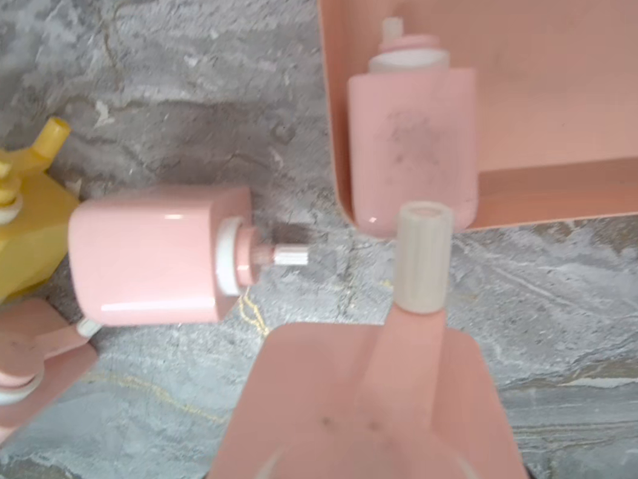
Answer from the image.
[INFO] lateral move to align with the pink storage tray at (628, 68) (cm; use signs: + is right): 15.1
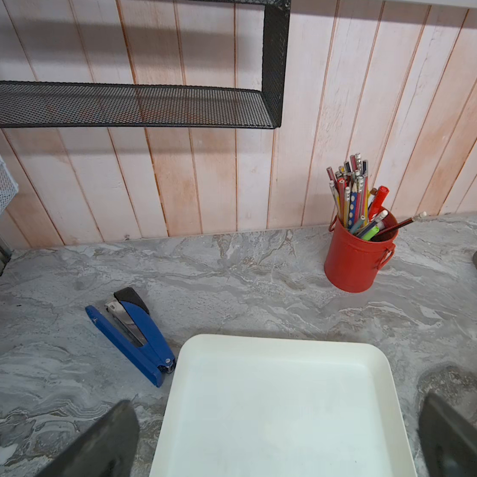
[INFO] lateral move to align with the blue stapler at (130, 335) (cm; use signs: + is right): -19.6
